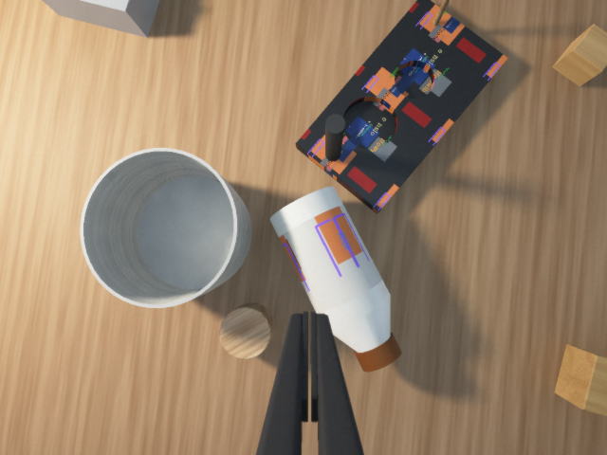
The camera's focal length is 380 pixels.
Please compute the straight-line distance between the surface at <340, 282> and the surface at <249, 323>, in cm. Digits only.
7.5
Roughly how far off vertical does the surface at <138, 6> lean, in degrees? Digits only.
0
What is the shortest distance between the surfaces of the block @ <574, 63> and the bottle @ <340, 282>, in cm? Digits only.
19.6
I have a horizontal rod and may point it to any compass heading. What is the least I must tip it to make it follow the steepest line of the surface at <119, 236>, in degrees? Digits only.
86
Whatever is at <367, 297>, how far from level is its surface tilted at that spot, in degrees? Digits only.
23
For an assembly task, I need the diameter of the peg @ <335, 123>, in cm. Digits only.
1.2
